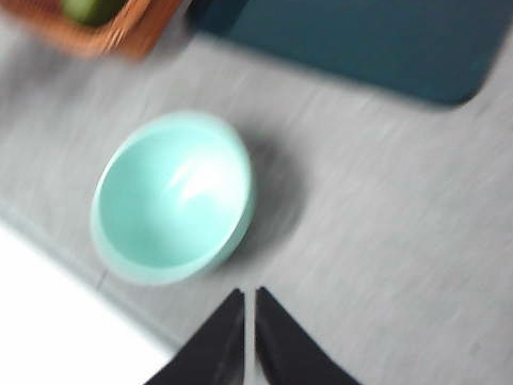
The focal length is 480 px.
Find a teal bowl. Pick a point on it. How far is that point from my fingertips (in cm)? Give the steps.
Where the fingertips would meet: pixel (251, 303), depth ≈ 12.3 cm
Teal bowl: pixel (173, 201), depth ≈ 38.7 cm
Ahead = object depth − fingertip depth = 38.7 − 12.3 = 26.4 cm
Right of the fingertips ≈ -6.1 cm
Down from the fingertips ≈ -2.0 cm
Straight-line distance = √(ahead² + right² + down²) = √(26.4² + (-6.1)² + (-2.0)²) = 27.2 cm
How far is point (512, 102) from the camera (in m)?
0.321
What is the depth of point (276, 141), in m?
0.378
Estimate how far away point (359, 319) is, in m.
0.309
